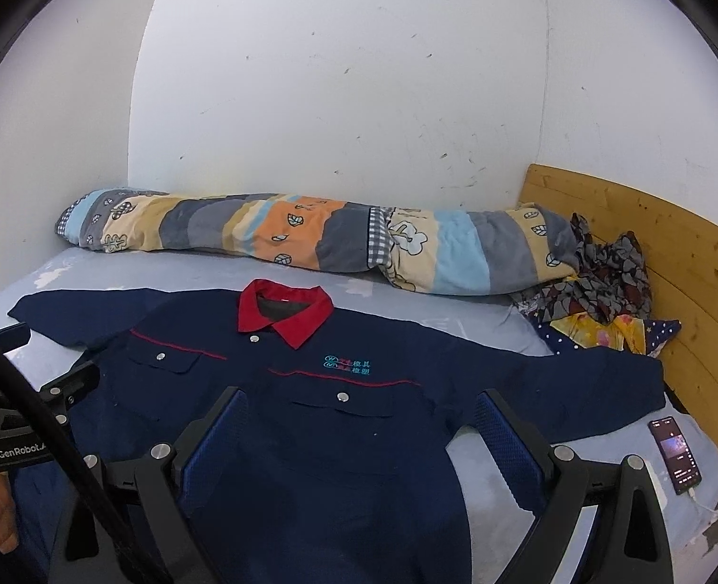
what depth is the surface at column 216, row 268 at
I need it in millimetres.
It's 640 mm away.
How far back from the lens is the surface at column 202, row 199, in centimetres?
About 75.3 cm from the camera.
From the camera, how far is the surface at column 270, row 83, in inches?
It's roughly 36.0 in from the lens.
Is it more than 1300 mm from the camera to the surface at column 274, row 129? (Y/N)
N
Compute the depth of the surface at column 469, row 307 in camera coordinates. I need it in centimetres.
The surface at column 469, row 307 sits about 61.3 cm away.
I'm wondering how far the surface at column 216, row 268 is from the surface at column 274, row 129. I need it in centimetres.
Approximately 70.3 cm.
